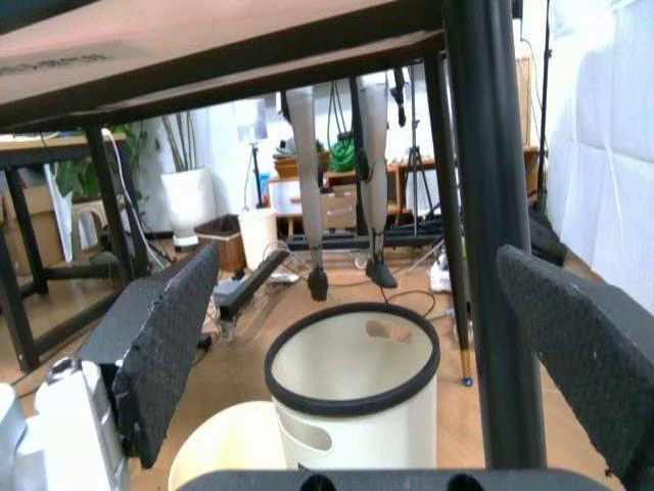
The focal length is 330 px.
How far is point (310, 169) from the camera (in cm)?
115.3
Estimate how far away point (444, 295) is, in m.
1.54
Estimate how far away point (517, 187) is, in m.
0.24
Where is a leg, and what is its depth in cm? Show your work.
Pixel: (477, 28)
Edges: (466, 236), (527, 230)
Size in the image = √((527 − 466)² + (236 − 230)²) = 61 px
Real size ≈ 4.3 cm
Depth = focal length × real size / size in the image = 330 × 4.3 / 61 = 23.3 cm
